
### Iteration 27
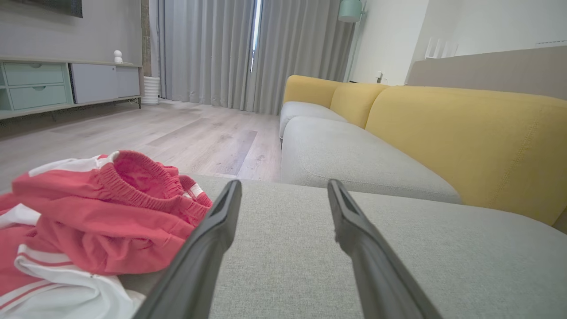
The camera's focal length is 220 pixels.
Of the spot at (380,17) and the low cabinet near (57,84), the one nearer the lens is the low cabinet near (57,84).
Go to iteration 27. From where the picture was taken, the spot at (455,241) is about 0.34 m away.

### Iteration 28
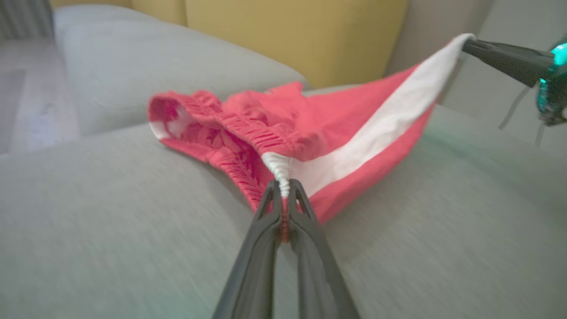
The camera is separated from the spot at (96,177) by 0.20 m.
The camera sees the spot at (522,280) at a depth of 0.15 m.
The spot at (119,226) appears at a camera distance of 0.15 m.
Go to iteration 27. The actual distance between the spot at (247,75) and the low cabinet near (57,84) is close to 2.43 m.
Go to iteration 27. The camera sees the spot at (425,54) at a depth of 1.63 m.

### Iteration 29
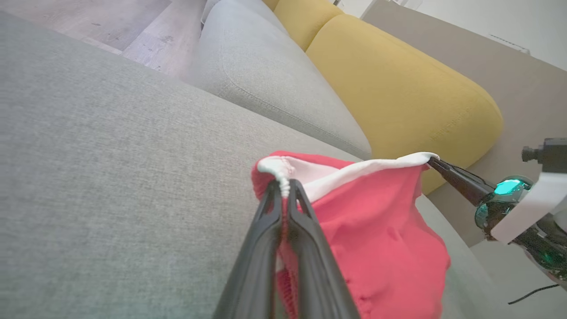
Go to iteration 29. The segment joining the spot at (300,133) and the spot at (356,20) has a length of 1.19 m.

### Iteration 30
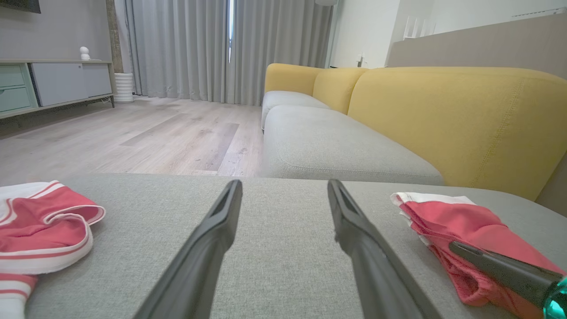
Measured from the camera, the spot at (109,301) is 0.18 m away.
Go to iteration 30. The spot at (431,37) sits 1.26 m from the camera.

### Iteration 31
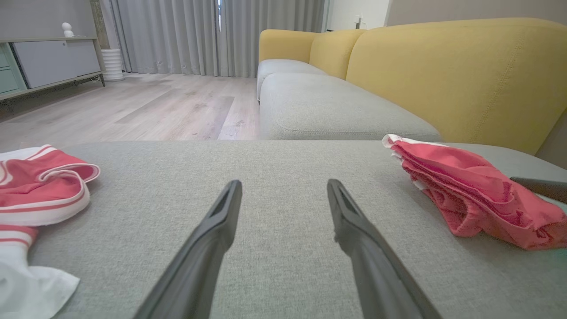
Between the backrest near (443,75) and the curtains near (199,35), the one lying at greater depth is the curtains.
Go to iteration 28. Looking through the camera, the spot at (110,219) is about 0.16 m away.

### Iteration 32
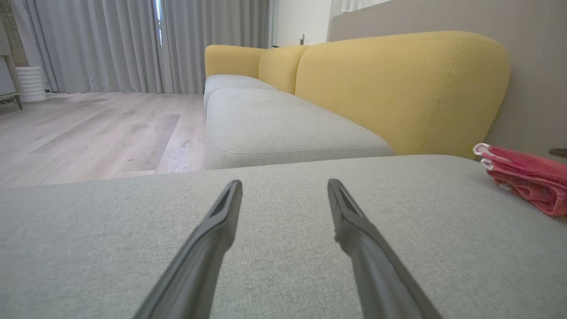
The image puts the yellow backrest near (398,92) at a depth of 0.71 m.
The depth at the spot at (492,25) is 0.69 m.
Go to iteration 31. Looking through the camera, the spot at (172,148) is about 0.37 m away.
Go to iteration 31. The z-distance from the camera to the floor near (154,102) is 1.92 m.
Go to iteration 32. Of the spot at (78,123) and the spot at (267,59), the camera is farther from the spot at (267,59).
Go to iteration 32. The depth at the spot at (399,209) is 0.26 m.
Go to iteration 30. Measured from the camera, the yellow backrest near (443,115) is 0.76 m away.
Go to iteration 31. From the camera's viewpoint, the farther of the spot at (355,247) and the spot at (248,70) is the spot at (248,70).
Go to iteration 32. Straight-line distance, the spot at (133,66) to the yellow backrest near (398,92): 3.49 m.
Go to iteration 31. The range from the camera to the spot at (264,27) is 3.15 m.
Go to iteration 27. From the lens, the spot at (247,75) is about 3.50 m away.
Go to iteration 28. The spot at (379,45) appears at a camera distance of 0.62 m.
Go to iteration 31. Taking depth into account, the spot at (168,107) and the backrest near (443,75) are 1.88 m apart.
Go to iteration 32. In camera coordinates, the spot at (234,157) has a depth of 0.53 m.
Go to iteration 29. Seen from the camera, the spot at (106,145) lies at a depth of 0.14 m.
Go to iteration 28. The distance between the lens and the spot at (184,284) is 0.12 m.
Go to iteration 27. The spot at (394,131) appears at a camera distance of 1.24 m.
